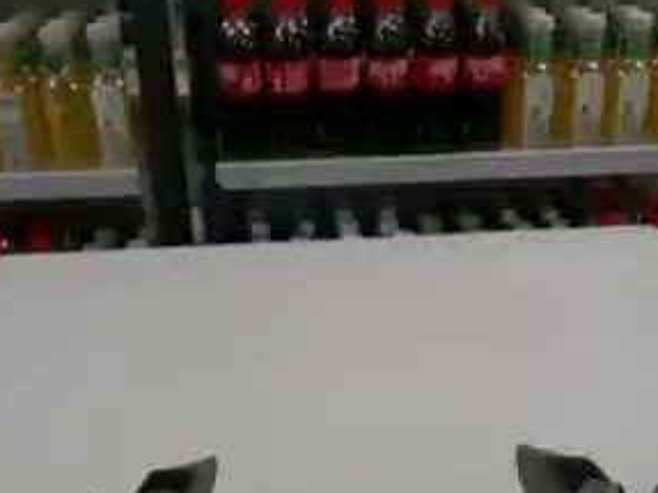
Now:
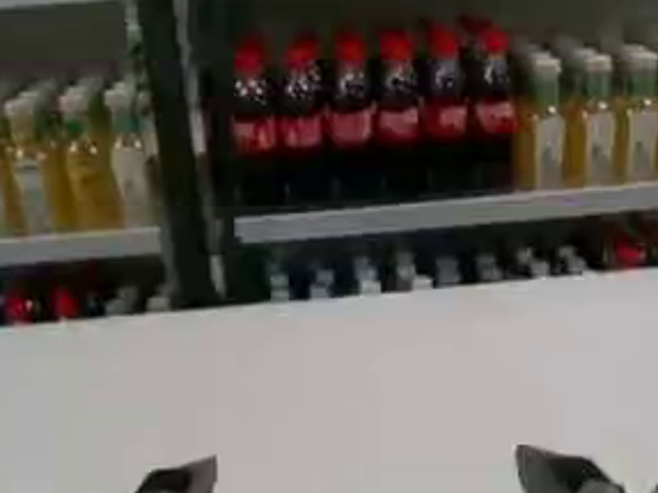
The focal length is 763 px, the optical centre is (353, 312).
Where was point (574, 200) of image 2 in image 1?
[560, 161]
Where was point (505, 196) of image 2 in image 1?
[491, 152]
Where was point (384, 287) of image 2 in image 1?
[366, 239]
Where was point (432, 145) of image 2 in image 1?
[420, 97]
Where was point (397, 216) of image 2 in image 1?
[381, 169]
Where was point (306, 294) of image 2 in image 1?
[287, 243]
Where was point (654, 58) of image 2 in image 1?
[648, 19]
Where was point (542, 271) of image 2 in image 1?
[525, 230]
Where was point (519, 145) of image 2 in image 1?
[508, 102]
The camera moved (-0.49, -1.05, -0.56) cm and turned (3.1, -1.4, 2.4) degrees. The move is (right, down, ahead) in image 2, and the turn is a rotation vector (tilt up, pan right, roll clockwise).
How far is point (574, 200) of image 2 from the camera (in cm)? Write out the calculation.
Same point in image 1: (560, 161)
Lens distortion: small
With the camera's turn undone = (560, 161) rotated by (-3.1, 1.4, -2.4) degrees = (572, 194)
Parallax in y = 194 − 200 = -6 px, too small to triangulate
Depth ≈ 113.9 cm
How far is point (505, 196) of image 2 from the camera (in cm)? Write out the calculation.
Same point in image 1: (491, 152)
Lens distortion: small
With the camera's turn undone = (491, 152) rotated by (-3.1, 1.4, -2.4) degrees = (503, 188)
Parallax in y = 188 − 196 = -8 px, too small to triangulate
Depth ≈ 114.2 cm
